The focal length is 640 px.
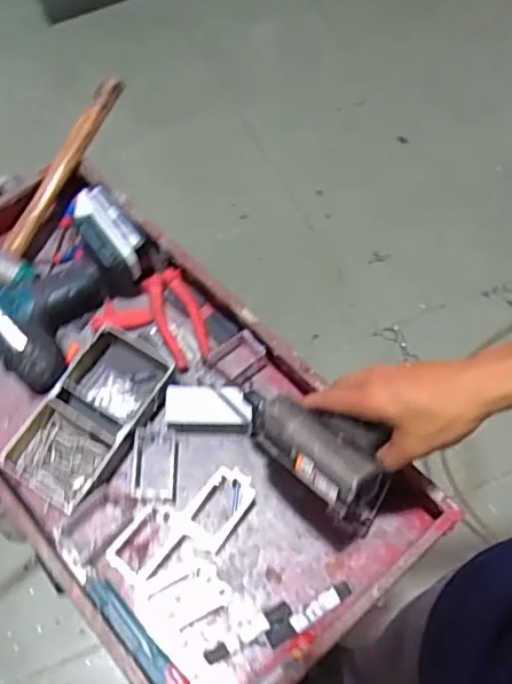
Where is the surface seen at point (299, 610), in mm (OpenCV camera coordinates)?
(42, 274, 666)

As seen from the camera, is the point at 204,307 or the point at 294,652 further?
the point at 204,307

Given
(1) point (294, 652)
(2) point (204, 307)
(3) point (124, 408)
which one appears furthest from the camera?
(2) point (204, 307)

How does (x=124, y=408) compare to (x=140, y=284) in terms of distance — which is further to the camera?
(x=140, y=284)

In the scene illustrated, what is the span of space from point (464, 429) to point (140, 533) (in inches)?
13.90

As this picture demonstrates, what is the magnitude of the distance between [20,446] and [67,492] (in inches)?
2.89

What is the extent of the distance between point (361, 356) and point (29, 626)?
922 mm

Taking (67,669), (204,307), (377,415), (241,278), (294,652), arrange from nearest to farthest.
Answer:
(377,415) < (294,652) < (204,307) < (67,669) < (241,278)

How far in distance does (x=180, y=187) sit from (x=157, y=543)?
3.856ft

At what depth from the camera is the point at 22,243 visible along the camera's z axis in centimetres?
80.6

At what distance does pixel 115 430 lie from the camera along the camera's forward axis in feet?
2.296

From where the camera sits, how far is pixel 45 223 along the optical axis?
863 mm

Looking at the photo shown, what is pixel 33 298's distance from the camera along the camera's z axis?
75.1 centimetres

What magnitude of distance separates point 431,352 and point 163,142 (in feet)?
3.156

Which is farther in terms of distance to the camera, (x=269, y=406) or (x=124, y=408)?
(x=124, y=408)

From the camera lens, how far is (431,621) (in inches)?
23.46

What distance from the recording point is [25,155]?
167.8cm

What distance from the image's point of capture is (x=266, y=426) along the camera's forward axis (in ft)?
1.910

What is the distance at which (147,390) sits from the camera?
74.8 cm

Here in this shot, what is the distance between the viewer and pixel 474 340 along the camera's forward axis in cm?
158.5

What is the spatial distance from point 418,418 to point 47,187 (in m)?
0.557

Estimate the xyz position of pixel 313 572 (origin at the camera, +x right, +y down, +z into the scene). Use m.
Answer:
(0.057, 0.244, 0.694)

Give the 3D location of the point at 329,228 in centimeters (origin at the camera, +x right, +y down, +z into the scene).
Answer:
(18.4, -29.8, 175.1)
